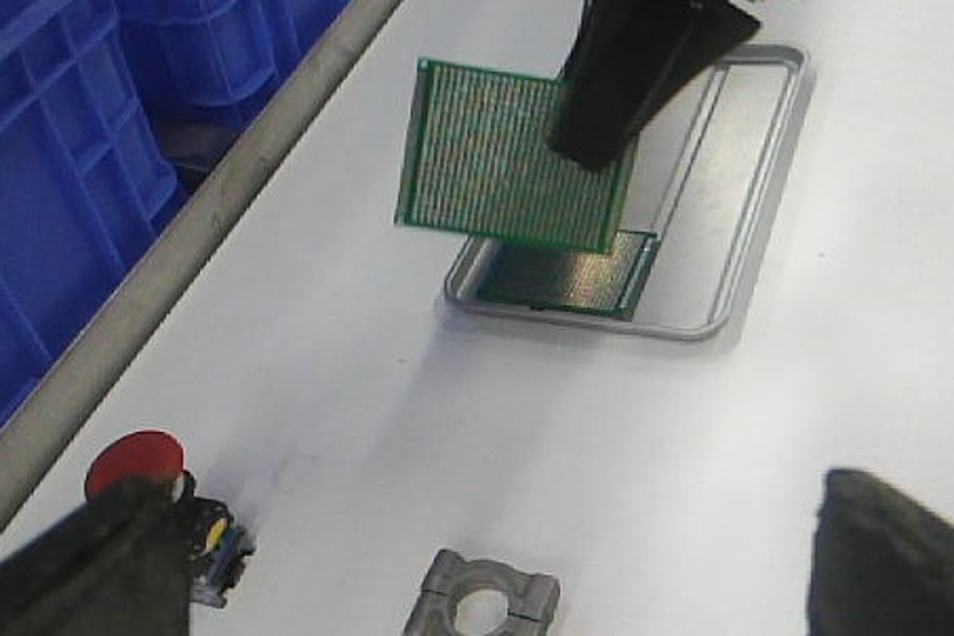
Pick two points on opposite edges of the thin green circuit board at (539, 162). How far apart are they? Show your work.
Real size ≈ 7.7 cm
Edges: (408, 141), (628, 177)
Apparent size = √((628 − 408)² + (177 − 141)²) = 223 px
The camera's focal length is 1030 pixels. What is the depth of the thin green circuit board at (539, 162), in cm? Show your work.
Depth = focal length × real size / apparent size = 1030 × 7.7 / 223 = 35.6 cm
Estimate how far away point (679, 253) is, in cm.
49.5
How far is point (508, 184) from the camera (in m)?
0.359
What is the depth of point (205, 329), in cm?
52.7
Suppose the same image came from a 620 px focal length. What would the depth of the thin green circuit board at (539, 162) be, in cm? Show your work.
Depth = focal length × real size / apparent size = 620 × 7.7 / 223 = 21.4 cm
